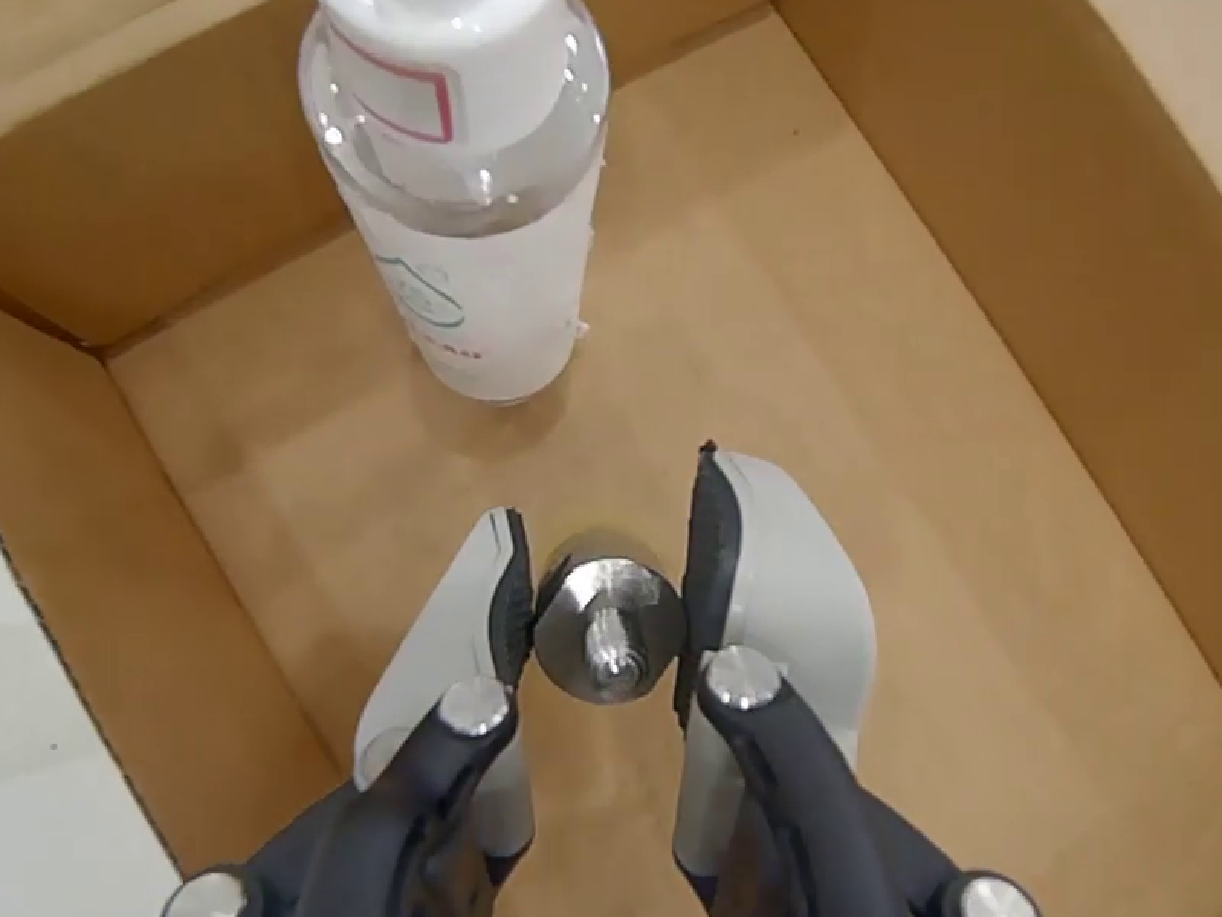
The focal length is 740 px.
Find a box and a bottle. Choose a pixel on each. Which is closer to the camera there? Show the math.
Box: pixel (1210, 269), depth ≈ 14.2 cm
Bottle: pixel (465, 118), depth ≈ 8.2 cm
Depths: 8.2 < 14.2
Closer to the camera: bottle
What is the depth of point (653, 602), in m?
0.115
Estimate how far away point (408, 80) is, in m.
0.077
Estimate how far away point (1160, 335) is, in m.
0.158
